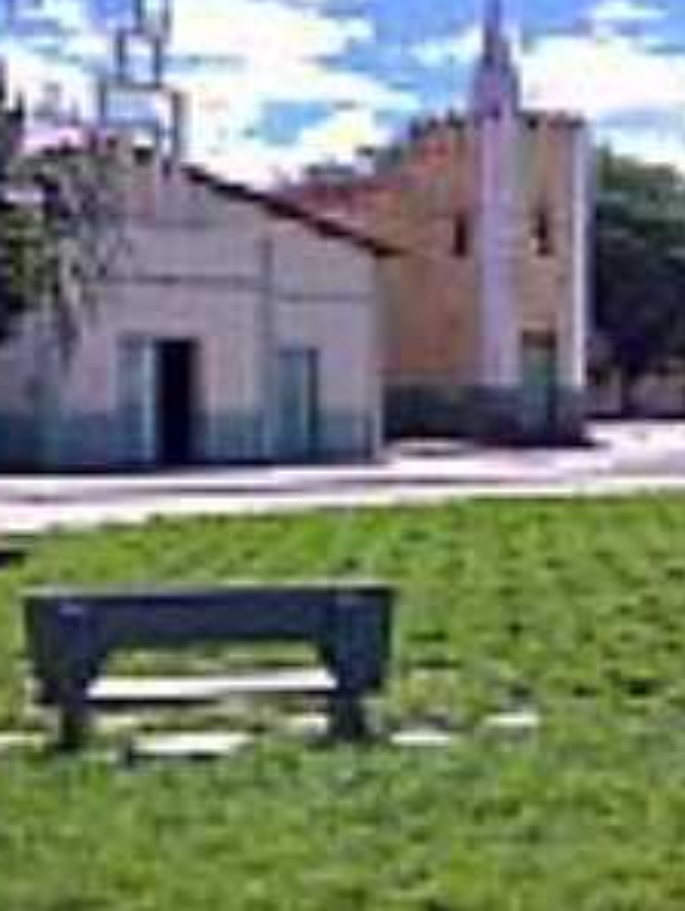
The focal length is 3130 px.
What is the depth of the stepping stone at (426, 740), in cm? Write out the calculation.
Opposite edges: (388, 738), (457, 738)
Physical size ≈ 29.1 cm
Size in the image = 457 - 388 = 69 px
Distance = focal length × physical size / size in the image = 3130 × 29.1 / 69 = 1320.0 cm
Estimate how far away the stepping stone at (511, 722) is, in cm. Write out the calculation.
Opposite edges: (482, 722), (541, 719)
Physical size ≈ 26.8 cm
Size in the image = √((541 - 482)² + (722 - 719)²) = 59 px
Distance = focal length × physical size / size in the image = 3130 × 26.8 / 59 = 1421.8 cm
